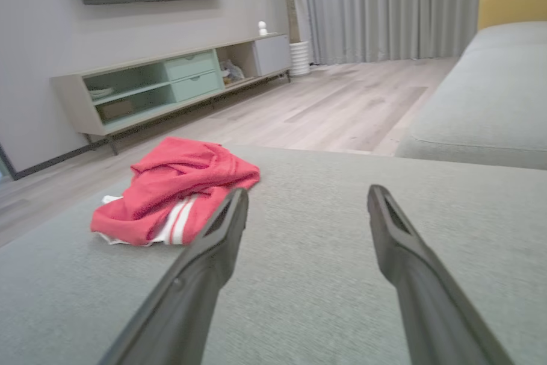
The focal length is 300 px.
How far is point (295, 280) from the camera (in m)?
0.241
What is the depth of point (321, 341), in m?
0.195
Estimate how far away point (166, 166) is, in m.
0.394
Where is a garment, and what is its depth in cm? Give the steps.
Position in the image: (189, 173)
Edges: (120, 240), (223, 148)
Apparent size = sqrt((223 - 120)^2 + (240 - 148)^2) = 138 px
Actual size: about 17.0 cm
Depth = focal length * actual size / apparent size = 300 * 17.0 / 138 = 37.0 cm
